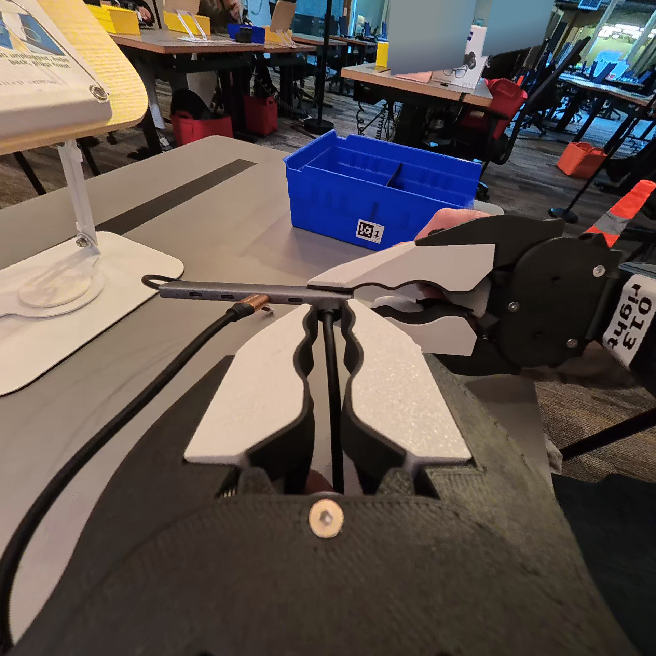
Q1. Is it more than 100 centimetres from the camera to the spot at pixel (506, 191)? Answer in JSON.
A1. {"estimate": true}

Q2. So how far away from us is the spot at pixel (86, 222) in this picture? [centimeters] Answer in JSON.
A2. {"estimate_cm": 32.4}

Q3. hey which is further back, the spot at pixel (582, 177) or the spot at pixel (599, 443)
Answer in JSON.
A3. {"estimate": "spot at pixel (582, 177)"}

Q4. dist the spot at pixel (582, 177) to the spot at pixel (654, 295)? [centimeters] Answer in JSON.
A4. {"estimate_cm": 489.9}

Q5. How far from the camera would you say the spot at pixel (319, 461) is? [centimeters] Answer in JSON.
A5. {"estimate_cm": 22.7}

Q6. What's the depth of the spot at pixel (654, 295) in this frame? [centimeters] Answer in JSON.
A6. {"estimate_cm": 11.6}

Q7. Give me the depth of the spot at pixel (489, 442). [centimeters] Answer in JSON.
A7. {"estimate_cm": 6.6}

